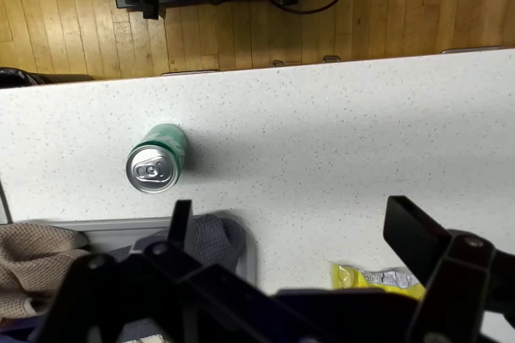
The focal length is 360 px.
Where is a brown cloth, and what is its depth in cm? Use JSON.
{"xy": [15, 262], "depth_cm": 42.2}
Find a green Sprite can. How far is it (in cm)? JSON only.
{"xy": [154, 165], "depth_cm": 36.5}
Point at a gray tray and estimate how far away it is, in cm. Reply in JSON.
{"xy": [111, 234], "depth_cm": 49.7}
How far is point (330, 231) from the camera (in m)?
0.508
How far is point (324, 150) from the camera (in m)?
0.470
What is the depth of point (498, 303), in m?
0.110
